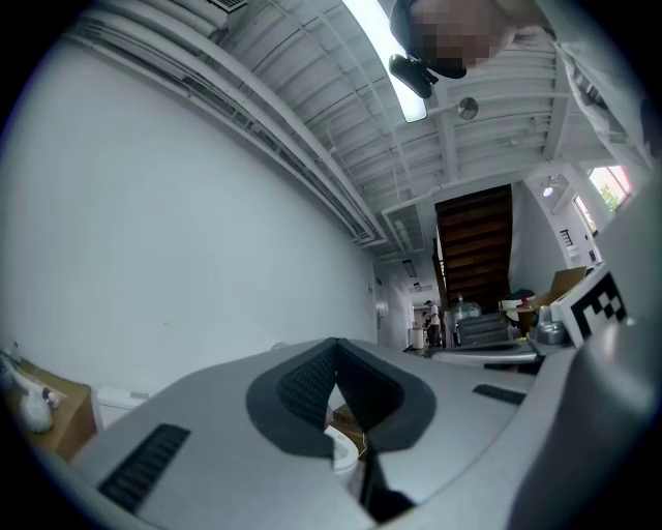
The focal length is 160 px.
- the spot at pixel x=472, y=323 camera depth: 116.7 cm
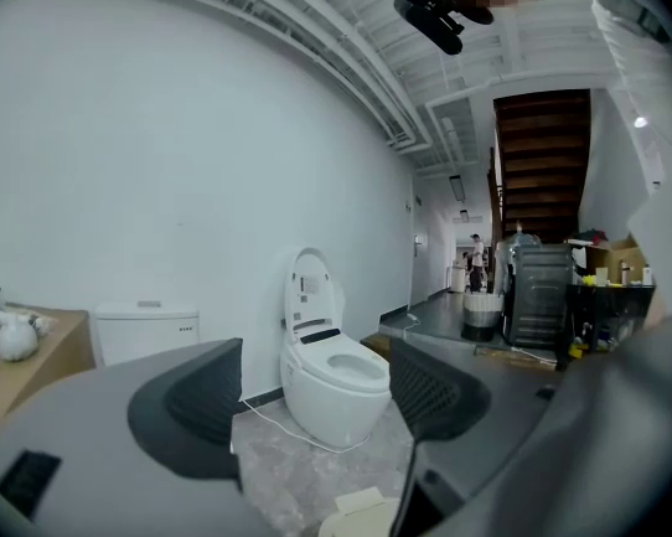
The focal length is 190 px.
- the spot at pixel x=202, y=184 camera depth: 65.8 cm
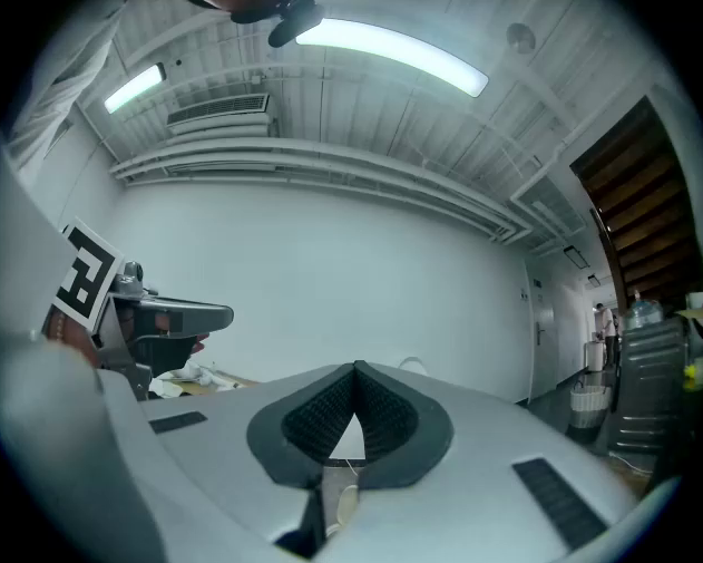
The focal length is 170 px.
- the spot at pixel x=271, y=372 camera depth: 106.2 cm
